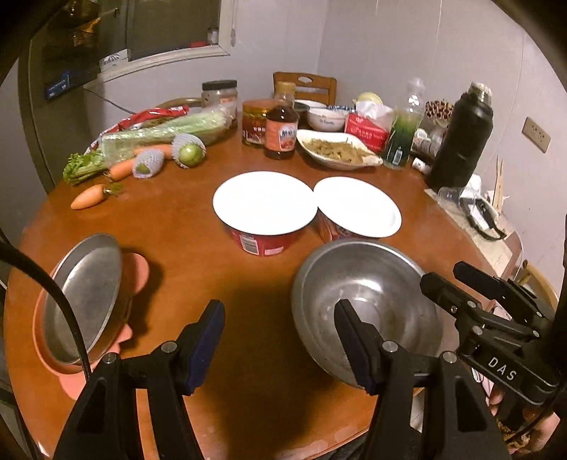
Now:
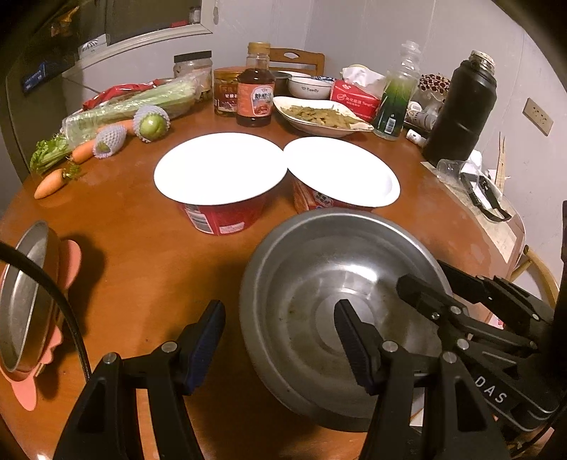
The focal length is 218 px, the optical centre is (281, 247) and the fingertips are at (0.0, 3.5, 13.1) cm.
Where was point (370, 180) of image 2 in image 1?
[378, 214]
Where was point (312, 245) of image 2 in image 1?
[336, 265]
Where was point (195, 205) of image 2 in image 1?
[251, 233]
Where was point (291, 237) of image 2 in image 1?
[322, 259]
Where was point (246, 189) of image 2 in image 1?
[288, 221]
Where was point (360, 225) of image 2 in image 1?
[370, 250]
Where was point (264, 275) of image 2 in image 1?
[306, 287]
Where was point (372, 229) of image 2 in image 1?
[379, 253]
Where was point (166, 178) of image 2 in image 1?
[223, 210]
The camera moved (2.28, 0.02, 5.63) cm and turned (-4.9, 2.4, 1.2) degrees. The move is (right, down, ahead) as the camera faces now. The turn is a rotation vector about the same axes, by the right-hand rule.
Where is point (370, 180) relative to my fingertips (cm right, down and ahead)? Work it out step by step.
Same point in image 1: (378, 214)
Lens distortion: too large to triangulate
Estimated depth: about 19.8 cm
Right of the camera: about 8.9 cm
Down from the camera: about -6.7 cm
Offset = (right, down, depth) - fingertips = (8.9, -6.7, 19.8) - (0.0, 3.5, 13.1) = (8.9, -10.2, 6.7) cm
Is that point where the fingertips would close? no
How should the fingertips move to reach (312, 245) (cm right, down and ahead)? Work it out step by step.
Same point in image 1: (336, 265)
Lens distortion: too large to triangulate
Estimated depth: about 15.1 cm
Right of the camera = (x - centre x) * depth / focal length = (312 - 281) * 15.1 / 218 = 2.1 cm
Down from the camera = (y - centre y) * depth / focal length = (245 - 247) * 15.1 / 218 = -0.1 cm
Offset = (right, down, depth) - fingertips = (2.1, -0.1, 15.1) - (0.0, 3.5, 13.1) = (2.1, -3.6, 2.0) cm
Is that point where the fingertips would close? no
